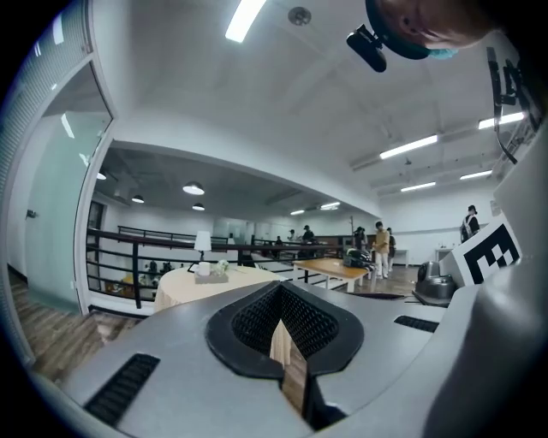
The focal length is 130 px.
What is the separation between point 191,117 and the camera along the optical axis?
145.9 centimetres

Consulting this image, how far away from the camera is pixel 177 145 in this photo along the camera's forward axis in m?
1.33

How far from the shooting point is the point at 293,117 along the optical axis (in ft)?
7.89

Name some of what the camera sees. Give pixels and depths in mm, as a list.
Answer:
- cup (203, 269): 817 mm

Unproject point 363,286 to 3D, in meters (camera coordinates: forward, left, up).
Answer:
(2.542, -2.094, -1.636)

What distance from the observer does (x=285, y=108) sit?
218.6 centimetres

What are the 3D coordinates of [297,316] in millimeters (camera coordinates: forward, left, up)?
(75, -15, -66)

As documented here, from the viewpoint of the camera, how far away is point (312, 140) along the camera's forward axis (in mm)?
2850

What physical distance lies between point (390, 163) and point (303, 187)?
331.9cm

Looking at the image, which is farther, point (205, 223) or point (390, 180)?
point (205, 223)

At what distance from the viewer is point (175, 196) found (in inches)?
183.20

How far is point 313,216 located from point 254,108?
17.590 feet

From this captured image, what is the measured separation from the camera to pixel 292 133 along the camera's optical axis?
2.51m

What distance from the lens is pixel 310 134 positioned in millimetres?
2806

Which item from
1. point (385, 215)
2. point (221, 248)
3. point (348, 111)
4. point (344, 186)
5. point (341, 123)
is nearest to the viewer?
point (221, 248)

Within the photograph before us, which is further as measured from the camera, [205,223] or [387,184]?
[205,223]

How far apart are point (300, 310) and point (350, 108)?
3.31 m

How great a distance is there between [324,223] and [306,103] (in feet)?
16.75
